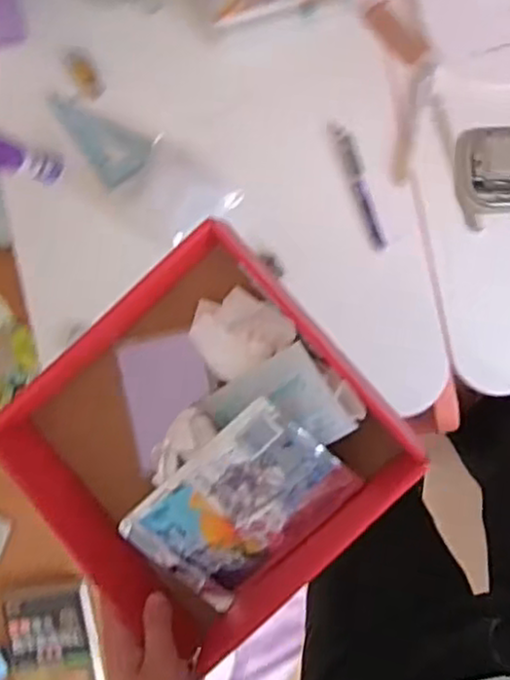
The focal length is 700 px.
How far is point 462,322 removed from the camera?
70.0 cm

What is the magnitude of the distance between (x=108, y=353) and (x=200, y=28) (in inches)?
13.31

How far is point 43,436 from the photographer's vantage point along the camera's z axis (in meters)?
0.523

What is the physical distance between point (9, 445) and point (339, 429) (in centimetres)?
22.5

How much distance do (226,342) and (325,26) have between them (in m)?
0.357

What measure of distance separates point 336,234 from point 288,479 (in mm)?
292

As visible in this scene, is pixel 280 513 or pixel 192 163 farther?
pixel 192 163

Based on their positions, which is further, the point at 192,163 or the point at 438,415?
the point at 438,415

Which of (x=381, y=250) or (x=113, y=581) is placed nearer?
(x=113, y=581)

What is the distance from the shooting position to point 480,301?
694 millimetres

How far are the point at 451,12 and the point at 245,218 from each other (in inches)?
11.14

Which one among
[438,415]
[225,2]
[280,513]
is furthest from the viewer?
[438,415]

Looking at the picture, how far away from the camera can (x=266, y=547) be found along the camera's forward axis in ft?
1.664

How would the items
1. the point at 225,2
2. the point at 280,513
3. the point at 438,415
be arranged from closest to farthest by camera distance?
the point at 280,513
the point at 225,2
the point at 438,415

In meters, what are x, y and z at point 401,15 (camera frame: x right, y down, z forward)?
(0.143, -0.320, 0.653)

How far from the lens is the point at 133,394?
610 millimetres

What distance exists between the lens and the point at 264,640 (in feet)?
3.960

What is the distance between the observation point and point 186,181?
681mm

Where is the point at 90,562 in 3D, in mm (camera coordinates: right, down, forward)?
(-109, 149, 517)

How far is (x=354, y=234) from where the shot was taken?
690 mm

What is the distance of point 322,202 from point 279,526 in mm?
327

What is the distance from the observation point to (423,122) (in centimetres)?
66.7

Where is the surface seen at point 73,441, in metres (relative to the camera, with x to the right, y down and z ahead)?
(-0.125, 0.069, 0.529)
